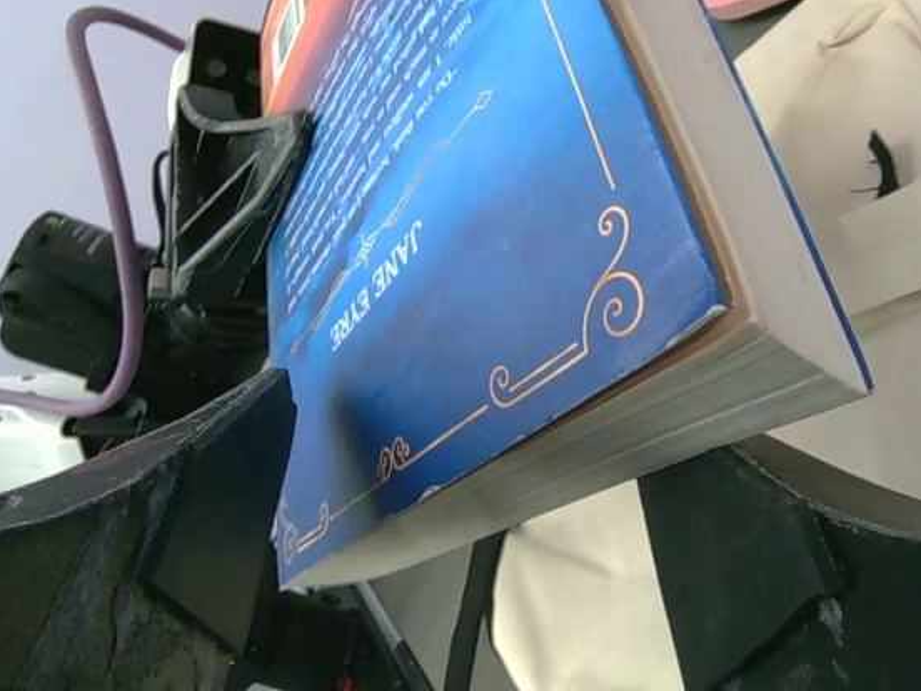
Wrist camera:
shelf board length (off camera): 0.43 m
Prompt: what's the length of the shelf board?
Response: 0.43 m

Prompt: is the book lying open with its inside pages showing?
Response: No, the book is closed.

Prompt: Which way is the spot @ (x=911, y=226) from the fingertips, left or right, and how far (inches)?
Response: right by 6.7 in

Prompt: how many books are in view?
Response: One book

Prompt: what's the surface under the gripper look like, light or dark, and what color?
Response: Mid-tone, plain grey

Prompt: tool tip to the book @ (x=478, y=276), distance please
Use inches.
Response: 2.0 in

